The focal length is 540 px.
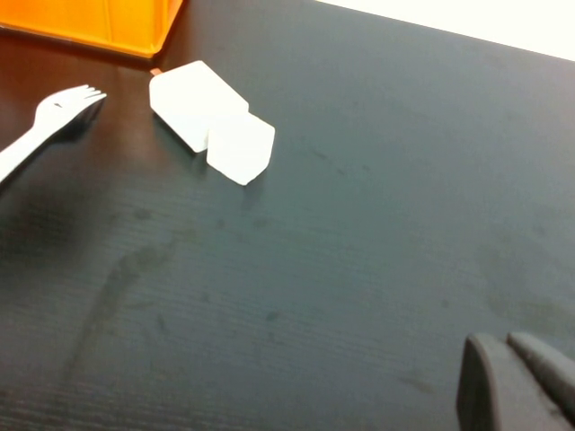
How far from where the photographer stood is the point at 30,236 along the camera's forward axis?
0.303 metres

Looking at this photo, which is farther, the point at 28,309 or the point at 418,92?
the point at 418,92

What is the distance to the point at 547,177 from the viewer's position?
41.5 centimetres

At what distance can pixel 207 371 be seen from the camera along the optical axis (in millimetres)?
275

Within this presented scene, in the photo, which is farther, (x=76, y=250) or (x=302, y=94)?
(x=302, y=94)

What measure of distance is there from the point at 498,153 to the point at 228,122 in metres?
0.216

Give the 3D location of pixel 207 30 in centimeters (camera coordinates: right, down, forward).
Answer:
(-6.4, -16.3, 45.2)

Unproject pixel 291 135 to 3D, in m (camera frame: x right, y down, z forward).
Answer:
(0.004, -0.067, 0.393)

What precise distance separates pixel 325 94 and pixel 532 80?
0.203 m

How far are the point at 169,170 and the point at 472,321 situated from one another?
0.683 ft

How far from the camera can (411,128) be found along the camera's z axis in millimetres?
422

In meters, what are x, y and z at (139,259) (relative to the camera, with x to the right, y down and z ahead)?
(-0.082, 0.018, 0.307)

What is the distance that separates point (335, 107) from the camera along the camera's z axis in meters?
0.421

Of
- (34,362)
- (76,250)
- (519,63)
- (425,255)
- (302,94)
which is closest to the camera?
(34,362)

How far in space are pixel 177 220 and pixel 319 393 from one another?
0.131 meters

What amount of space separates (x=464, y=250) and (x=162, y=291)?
0.632 feet

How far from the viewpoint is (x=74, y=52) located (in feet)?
1.323

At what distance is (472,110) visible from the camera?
450 millimetres

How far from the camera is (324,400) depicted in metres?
0.277

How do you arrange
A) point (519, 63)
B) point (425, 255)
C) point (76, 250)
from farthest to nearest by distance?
point (519, 63) → point (425, 255) → point (76, 250)

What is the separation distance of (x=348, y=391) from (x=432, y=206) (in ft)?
0.499

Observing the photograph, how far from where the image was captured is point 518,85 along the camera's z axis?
486 millimetres

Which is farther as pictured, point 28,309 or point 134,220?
point 134,220
